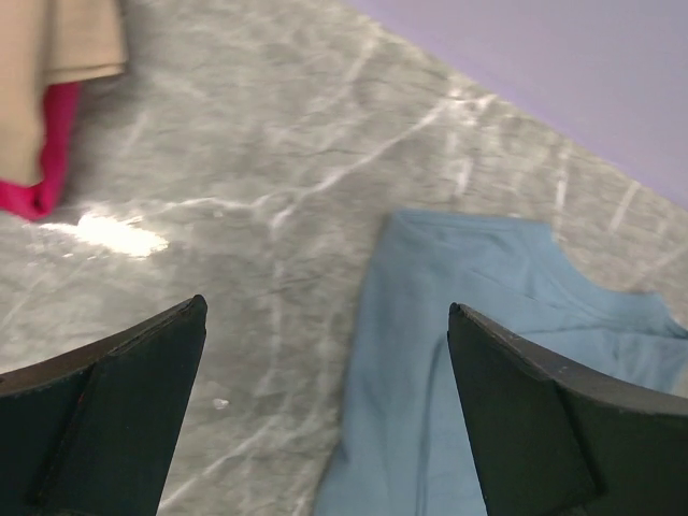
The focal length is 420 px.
(1) What's the z-distance of point (x=284, y=374) from the camera?
Solution: Relative to the camera, point (x=284, y=374) sits at a depth of 10.6 in.
(2) Could you estimate how far point (x=525, y=24) is from the camera?
Solution: From the viewpoint of this photo, point (x=525, y=24) is 10.3 in away.
(3) Tell me if point (x=664, y=456) is farther away than point (x=398, y=496). Yes or no?
Solution: no
(4) Can you measure point (x=132, y=471) to point (x=525, y=24)?
Solution: The direct distance between point (x=132, y=471) and point (x=525, y=24) works out to 12.0 in.
(5) Estimate depth: point (x=548, y=492).
Solution: The distance between the camera and point (x=548, y=492) comes out to 3.0 in.
(6) Which is nearest the camera out of point (x=432, y=194) and point (x=132, y=471)?
Solution: Of point (x=432, y=194) and point (x=132, y=471), the camera is closer to point (x=132, y=471).
